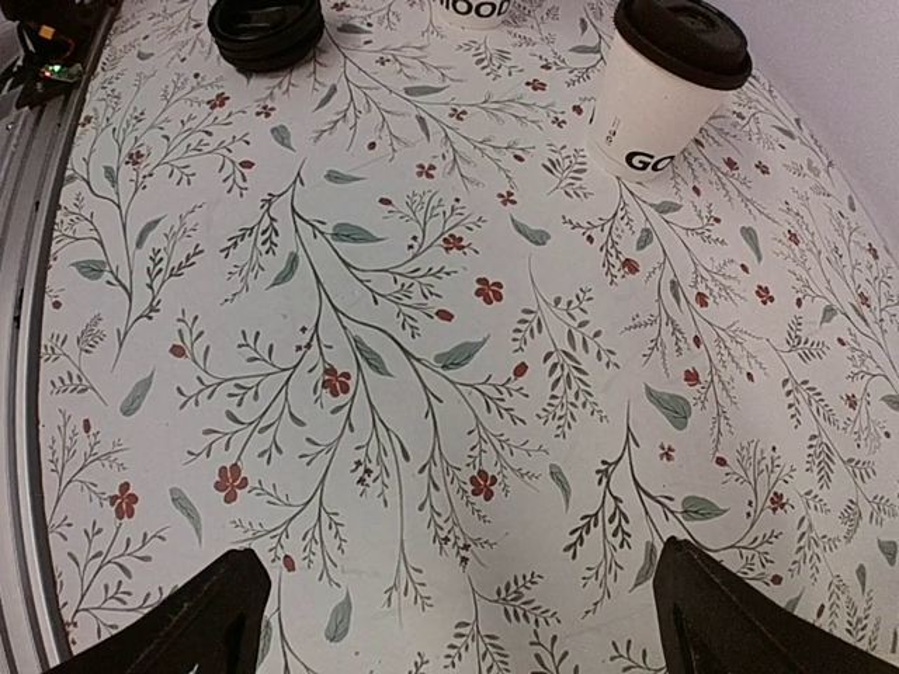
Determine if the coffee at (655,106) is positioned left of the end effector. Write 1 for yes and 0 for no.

0

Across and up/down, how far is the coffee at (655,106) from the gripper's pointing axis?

Shift 11.9 cm right and 10.5 cm up.

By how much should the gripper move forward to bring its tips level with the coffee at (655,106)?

I'd say 21.2 cm.

